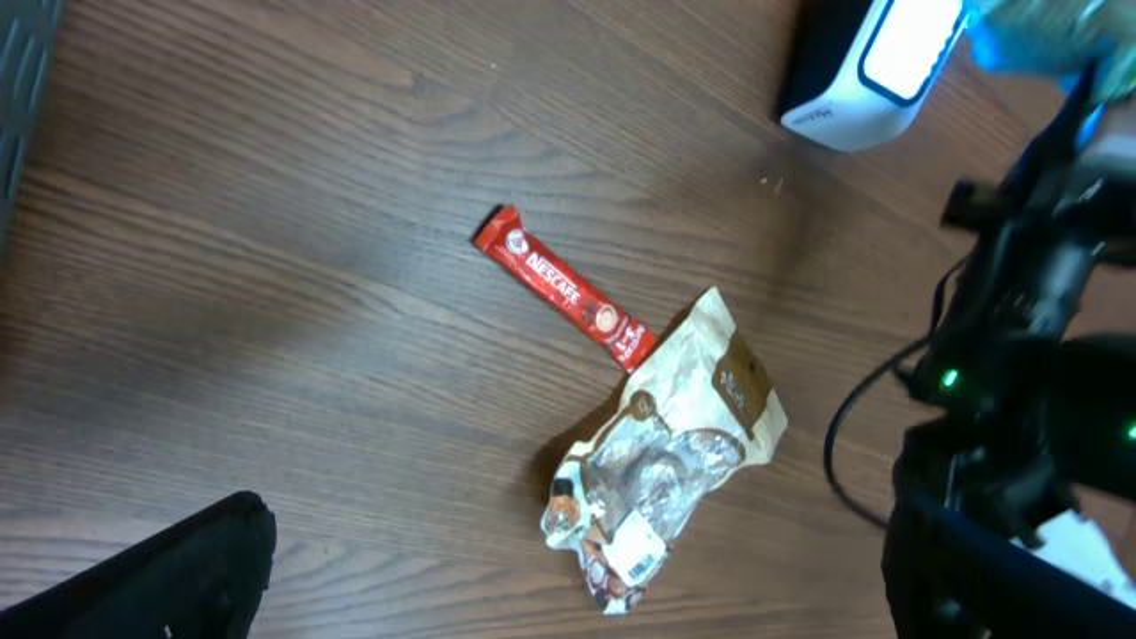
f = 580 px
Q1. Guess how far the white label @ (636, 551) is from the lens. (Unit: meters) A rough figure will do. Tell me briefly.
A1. 0.42 m or so.

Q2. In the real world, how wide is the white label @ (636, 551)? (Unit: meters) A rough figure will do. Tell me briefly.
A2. About 0.04 m, judging by the image.

